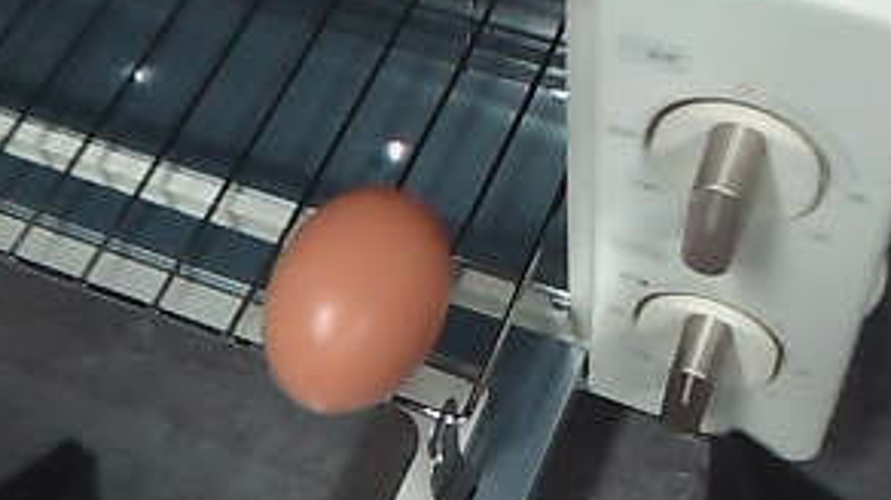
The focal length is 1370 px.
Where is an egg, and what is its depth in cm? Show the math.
Position in the image: (358, 291)
Endpoints: (358, 190), (358, 407)
Size in pixels = 407 - 190 = 217 px
Physical size ≈ 5.2 cm
Distance from the camera = focal length × physical size / size in pixels = 1370 × 5.2 / 217 = 32.8 cm
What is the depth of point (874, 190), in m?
0.268
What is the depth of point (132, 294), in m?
0.422
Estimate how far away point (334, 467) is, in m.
0.411
